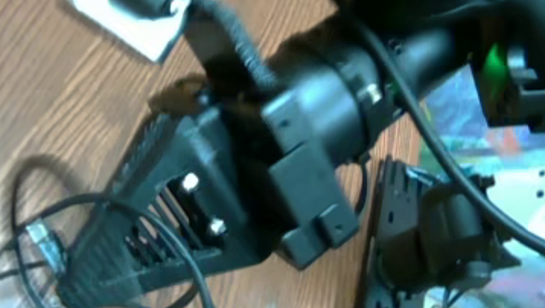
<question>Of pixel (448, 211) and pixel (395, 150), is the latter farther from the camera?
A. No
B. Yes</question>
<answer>B. Yes</answer>
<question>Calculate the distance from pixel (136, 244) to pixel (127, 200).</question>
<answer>20 mm.</answer>
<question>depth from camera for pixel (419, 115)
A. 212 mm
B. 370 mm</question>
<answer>A. 212 mm</answer>
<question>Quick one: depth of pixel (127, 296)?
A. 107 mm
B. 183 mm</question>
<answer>B. 183 mm</answer>
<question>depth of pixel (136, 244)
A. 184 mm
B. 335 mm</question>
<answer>A. 184 mm</answer>
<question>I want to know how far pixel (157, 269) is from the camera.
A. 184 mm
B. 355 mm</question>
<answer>A. 184 mm</answer>
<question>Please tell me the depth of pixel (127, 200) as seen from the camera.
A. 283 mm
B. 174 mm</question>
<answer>B. 174 mm</answer>
